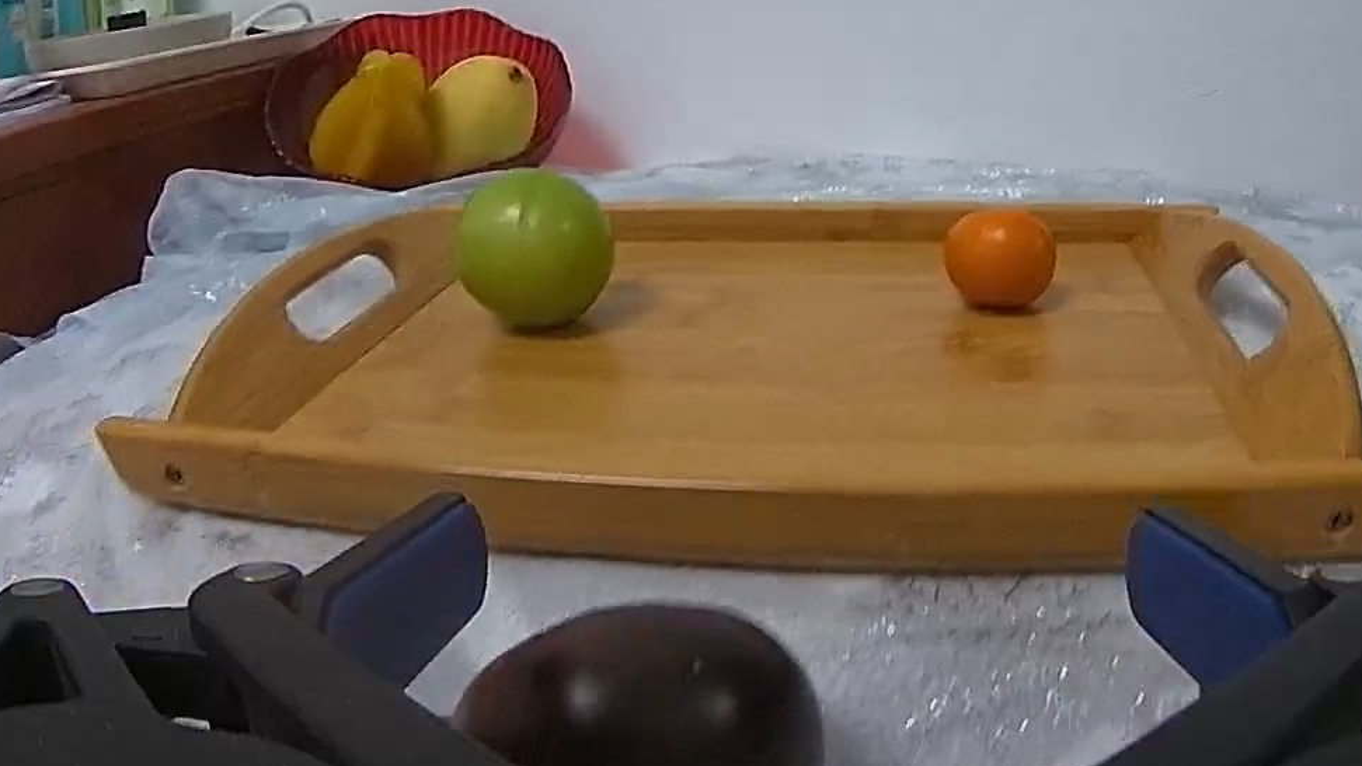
| the orange grip opening | 1.6 in |
| the apple grip opening | 2.3 in |
| measured depth of the tray at 779,389 | 13.3 in |
